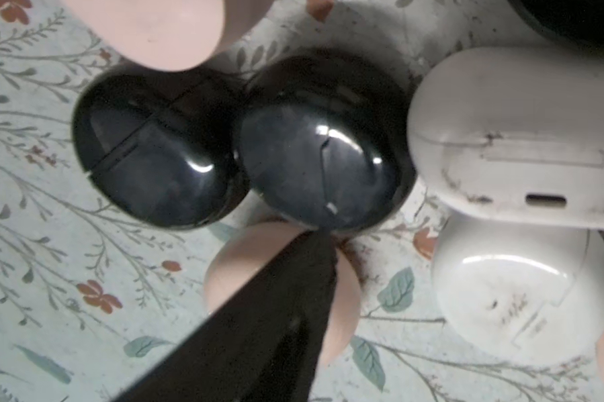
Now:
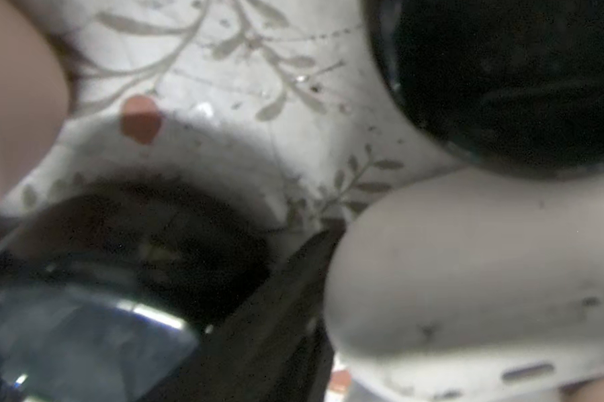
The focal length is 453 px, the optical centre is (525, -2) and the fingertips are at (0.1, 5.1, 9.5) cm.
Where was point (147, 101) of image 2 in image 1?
out of view
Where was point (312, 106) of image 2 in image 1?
out of view
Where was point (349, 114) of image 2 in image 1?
[460, 5]
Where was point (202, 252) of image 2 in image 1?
[371, 97]
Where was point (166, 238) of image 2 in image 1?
[350, 83]
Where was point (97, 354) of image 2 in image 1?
[307, 162]
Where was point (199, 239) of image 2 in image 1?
[369, 87]
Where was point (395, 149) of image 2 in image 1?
[490, 36]
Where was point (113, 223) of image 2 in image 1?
[314, 69]
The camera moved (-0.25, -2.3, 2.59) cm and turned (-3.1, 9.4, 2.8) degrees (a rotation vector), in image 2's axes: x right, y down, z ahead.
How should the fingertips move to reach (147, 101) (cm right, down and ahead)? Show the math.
Match in image 1: out of view, so can't triangulate
Estimated depth ≈ 8.1 cm
Right of the camera = (x - centre x) * depth / focal length = (147 - 525) * 8.1 / 453 = -6.8 cm
Down from the camera = (y - centre y) * depth / focal length = (101 - (-2)) * 8.1 / 453 = 1.8 cm
From the fingertips = (right, down, depth) - fingertips = (-6.8, 1.8, 8.1) - (0.1, 5.1, 9.5) = (-6.9, -3.3, -1.4) cm
If I closed now, would that point be between the fingertips? no
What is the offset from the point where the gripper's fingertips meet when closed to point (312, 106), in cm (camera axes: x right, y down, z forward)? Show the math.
Match in image 1: out of view, so can't triangulate
Estimated depth ≈ 8.2 cm
Right of the camera ≈ -3.8 cm
Down from the camera ≈ 1.8 cm
From the fingertips = (right, down, depth) - fingertips = (-3.8, 1.8, 8.2) - (0.1, 5.1, 9.5) = (-3.9, -3.3, -1.3) cm
If I closed now, would that point be between the fingertips? no
